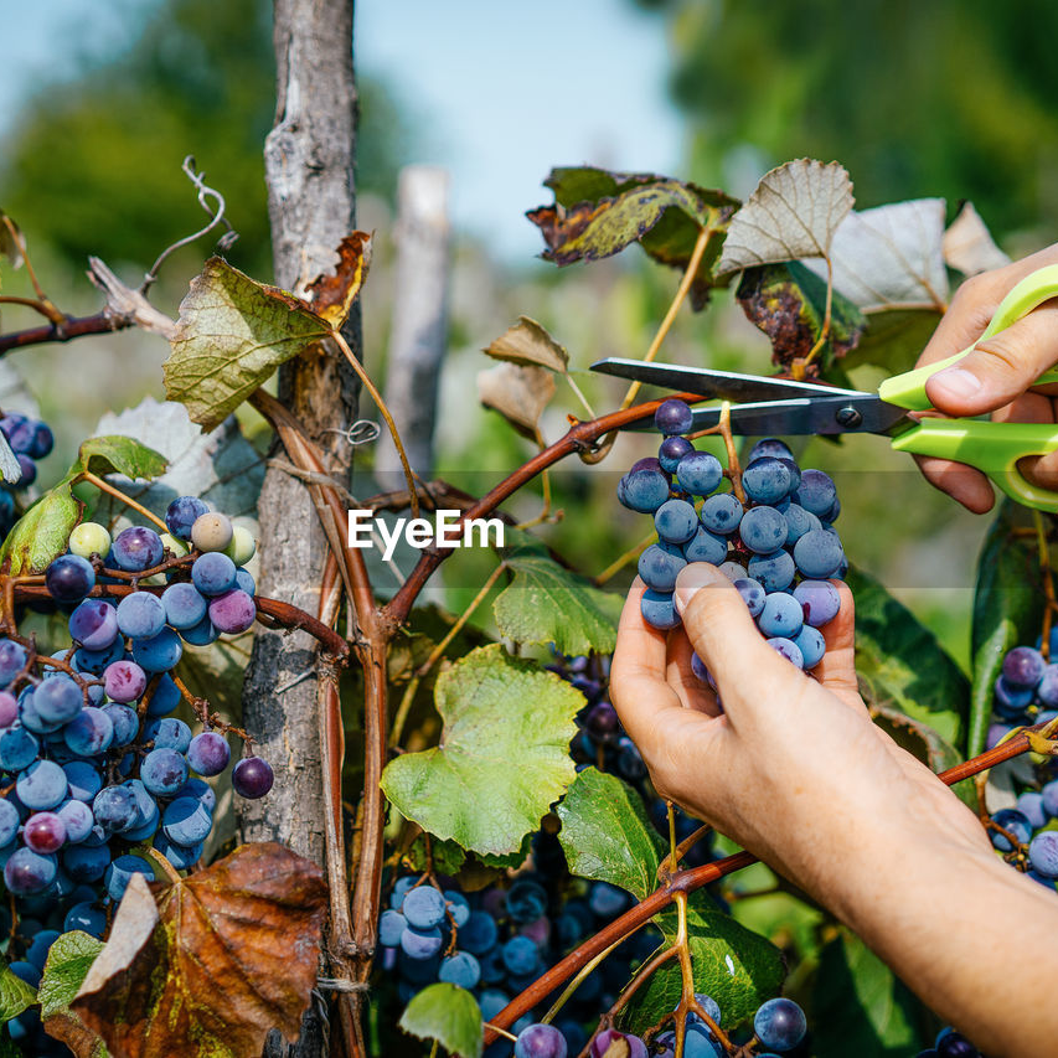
> What's the minimum gripper opening that fits around the grape cluster being cut at (x=741, y=536)?
A. 3.7 inches B. 2.6 inches
B
> what length is the metal scissor blade at (x=713, y=382)
A. 3.7 inches B. 5.5 inches C. 2.4 inches D. 1.6 inches
A
> Say the depth of the grape bunch at (x=1042, y=702).
A. 9.8 inches B. 16.1 inches
B
> Give the depth of the metal scissor blade at (x=713, y=382) relative to the camera.
A. 4.4 inches B. 8.1 inches C. 15.0 inches
C
